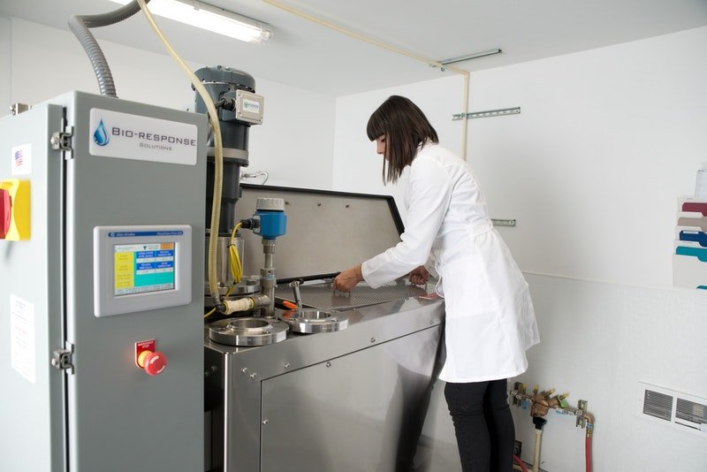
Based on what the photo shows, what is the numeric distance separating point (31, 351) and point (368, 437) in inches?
33.9

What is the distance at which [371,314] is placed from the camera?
1.24 m

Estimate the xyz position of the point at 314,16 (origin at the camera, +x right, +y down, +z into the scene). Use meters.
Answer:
(-0.17, -0.93, 1.87)

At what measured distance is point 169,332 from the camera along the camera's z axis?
756 millimetres

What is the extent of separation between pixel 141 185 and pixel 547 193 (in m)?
1.92

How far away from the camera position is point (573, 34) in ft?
6.11

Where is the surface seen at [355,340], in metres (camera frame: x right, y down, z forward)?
(0.01, 0.27, 1.13)

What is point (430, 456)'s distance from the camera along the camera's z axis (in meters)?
1.54

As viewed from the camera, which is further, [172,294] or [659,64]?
[659,64]

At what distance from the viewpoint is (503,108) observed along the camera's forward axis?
2.30 metres

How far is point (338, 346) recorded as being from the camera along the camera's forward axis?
1079 millimetres

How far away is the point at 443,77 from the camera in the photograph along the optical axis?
8.52 feet

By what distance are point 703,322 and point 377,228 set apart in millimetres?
1326

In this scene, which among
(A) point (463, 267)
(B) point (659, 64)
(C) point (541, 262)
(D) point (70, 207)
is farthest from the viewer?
(C) point (541, 262)

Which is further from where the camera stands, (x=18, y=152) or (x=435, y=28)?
(x=435, y=28)

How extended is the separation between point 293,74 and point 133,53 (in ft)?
3.01

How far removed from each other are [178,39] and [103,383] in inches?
81.9

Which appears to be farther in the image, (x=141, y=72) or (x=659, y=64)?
(x=141, y=72)

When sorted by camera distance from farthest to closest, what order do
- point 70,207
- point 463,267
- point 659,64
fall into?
1. point 659,64
2. point 463,267
3. point 70,207

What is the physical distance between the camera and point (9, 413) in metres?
0.81

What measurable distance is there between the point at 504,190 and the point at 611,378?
1.00m

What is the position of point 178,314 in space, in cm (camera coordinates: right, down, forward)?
(-30, 14, 77)

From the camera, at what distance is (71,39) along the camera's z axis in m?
2.28
